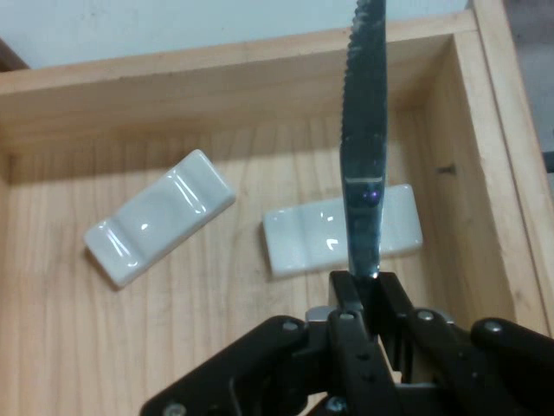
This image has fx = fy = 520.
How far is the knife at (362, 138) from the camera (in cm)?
16.2
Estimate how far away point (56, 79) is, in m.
0.35
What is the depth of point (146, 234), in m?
0.38
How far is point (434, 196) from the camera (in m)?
0.39
